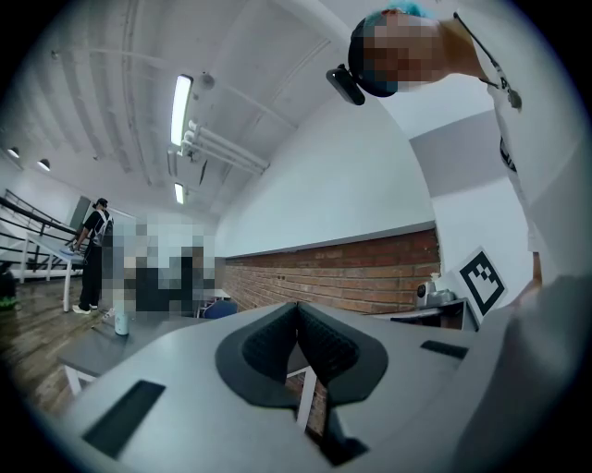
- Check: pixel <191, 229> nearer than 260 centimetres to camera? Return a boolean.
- False
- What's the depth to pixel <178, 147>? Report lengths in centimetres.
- Approx. 175.9 centimetres
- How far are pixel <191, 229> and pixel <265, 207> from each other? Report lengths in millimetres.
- Approx. 4571 millimetres
